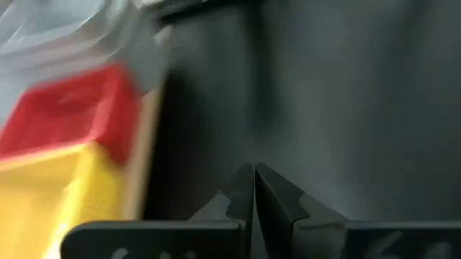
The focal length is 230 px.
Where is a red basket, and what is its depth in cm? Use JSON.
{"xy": [72, 114], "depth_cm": 35.2}
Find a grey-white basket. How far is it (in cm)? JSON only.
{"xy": [58, 36], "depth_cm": 26.6}
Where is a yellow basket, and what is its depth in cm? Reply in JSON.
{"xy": [43, 198], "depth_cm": 30.3}
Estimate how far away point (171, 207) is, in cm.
29.3
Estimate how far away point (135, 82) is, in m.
0.314
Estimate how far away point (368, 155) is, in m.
0.261
